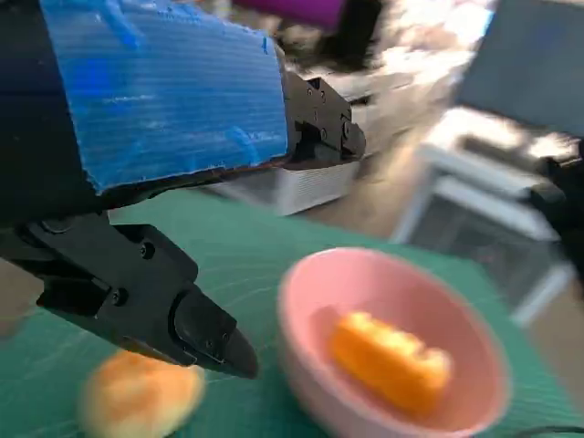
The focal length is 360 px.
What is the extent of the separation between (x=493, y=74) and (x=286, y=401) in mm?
1215

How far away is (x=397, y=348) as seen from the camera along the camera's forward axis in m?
0.305

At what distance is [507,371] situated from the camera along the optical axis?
1.404 feet

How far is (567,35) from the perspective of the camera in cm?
101.6

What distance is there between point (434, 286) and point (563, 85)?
1.058 m

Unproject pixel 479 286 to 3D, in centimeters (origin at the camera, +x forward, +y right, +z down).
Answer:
(57.6, 30.6, 10.6)

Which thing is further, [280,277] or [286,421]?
[280,277]

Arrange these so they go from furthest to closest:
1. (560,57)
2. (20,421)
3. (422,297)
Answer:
(560,57) > (422,297) > (20,421)

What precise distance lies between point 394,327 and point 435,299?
55 millimetres

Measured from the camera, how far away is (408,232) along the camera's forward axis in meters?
1.343

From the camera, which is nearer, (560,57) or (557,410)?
(557,410)

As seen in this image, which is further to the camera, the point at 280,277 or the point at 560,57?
the point at 560,57

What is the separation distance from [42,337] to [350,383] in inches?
10.92

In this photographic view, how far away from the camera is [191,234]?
0.485 metres

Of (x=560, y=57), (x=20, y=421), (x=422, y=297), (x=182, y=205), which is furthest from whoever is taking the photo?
(x=560, y=57)

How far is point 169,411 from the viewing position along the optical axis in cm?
24.1

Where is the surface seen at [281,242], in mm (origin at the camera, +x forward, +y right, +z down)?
(530, -14, 31)

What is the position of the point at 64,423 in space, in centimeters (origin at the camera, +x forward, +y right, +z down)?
(25.6, -16.4, 14.6)

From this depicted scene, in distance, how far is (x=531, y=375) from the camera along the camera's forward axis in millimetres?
434

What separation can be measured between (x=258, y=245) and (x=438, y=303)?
24.6 cm

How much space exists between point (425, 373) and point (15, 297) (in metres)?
0.372

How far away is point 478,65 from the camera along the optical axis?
113.9 cm

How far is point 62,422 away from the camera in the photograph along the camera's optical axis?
0.842ft
